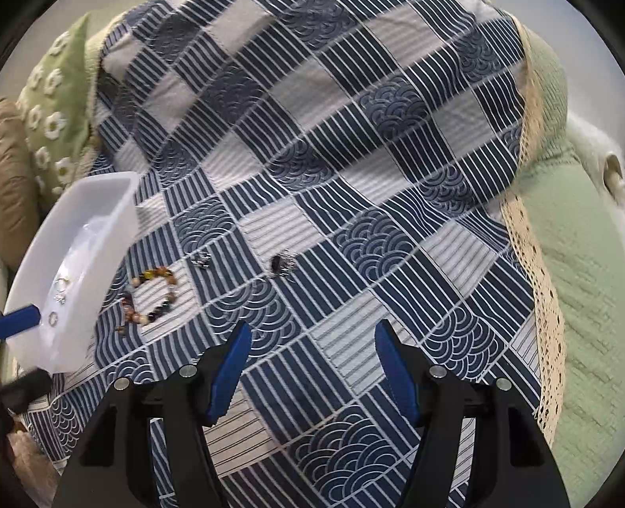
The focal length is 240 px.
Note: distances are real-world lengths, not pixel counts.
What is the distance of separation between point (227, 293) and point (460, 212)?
0.303 metres

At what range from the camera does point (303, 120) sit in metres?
0.271

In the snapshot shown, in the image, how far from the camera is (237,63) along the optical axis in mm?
222

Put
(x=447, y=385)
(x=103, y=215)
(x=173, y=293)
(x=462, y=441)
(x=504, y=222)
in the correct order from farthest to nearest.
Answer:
1. (x=103, y=215)
2. (x=504, y=222)
3. (x=173, y=293)
4. (x=462, y=441)
5. (x=447, y=385)

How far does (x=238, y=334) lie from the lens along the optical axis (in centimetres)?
9.8

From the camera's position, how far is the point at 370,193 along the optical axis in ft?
0.957

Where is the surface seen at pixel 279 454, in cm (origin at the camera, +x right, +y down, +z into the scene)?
(-2.6, 15.8, 14.3)

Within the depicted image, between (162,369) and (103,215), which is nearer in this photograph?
(162,369)

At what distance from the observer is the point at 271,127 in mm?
283

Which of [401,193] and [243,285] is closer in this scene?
[243,285]

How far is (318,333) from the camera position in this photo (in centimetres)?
20.4

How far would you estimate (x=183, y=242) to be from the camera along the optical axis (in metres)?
0.256

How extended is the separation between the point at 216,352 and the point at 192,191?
0.286m

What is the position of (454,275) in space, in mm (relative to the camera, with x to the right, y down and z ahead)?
(148, 21, 223)

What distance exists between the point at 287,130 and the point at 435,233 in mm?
219

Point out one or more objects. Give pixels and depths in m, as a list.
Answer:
- small dark earring (282, 264): 0.235 m
- blue patchwork cloth (352, 163): 0.297 m

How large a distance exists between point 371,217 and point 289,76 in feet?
0.655

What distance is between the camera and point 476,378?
16.6cm
